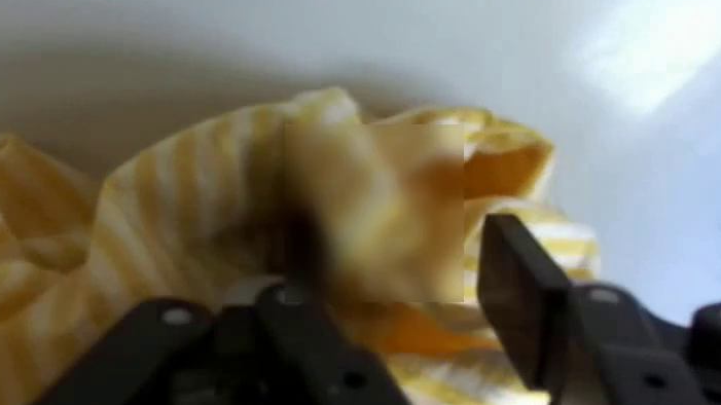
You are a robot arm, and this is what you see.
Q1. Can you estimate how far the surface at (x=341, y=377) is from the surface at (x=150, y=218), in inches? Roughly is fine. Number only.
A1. 3

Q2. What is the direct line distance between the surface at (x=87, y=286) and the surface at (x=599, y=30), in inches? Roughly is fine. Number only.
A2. 6

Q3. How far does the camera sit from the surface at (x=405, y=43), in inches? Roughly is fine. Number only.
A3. 8

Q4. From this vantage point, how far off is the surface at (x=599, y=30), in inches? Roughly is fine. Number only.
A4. 8

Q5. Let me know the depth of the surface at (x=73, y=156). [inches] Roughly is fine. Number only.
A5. 7

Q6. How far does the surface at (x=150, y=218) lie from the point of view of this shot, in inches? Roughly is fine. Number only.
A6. 6

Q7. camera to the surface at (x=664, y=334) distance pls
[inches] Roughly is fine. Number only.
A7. 5

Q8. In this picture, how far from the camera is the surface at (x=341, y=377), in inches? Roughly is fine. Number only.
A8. 4

